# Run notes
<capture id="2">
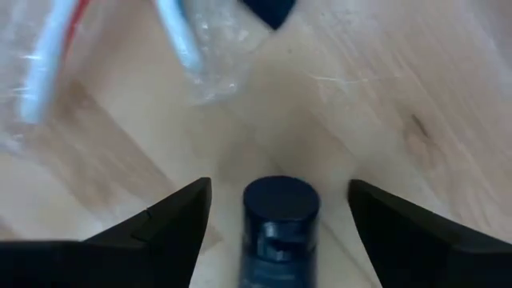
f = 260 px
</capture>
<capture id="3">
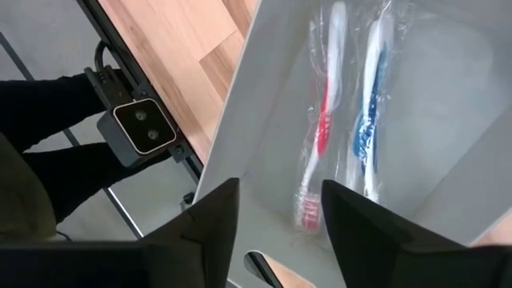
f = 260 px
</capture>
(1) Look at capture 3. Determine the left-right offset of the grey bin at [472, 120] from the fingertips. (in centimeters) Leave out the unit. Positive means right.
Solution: 12.0
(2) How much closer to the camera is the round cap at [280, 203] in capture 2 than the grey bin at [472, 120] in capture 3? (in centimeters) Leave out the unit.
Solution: 6.1
